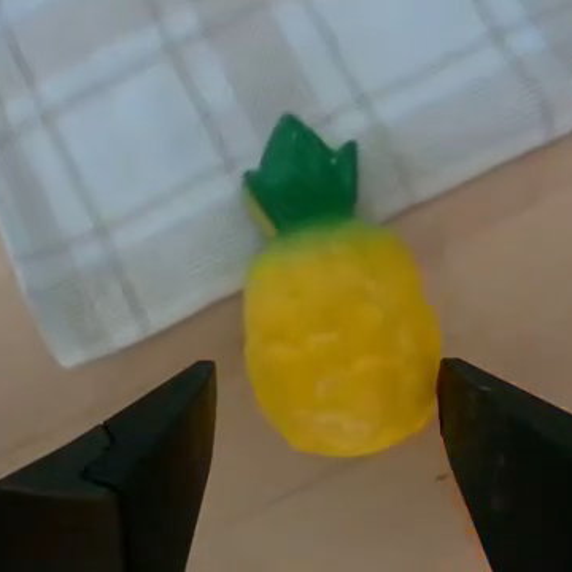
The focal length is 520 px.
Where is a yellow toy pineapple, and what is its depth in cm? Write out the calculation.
Position in the image: (342, 326)
Edges: (247, 286), (420, 286)
Size in pixels = 420 - 247 = 173 px
Actual size ≈ 3.9 cm
Depth = focal length × actual size / size in pixels = 520 × 3.9 / 173 = 11.7 cm
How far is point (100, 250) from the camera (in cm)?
14.1
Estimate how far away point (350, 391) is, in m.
0.106
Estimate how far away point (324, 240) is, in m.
0.116
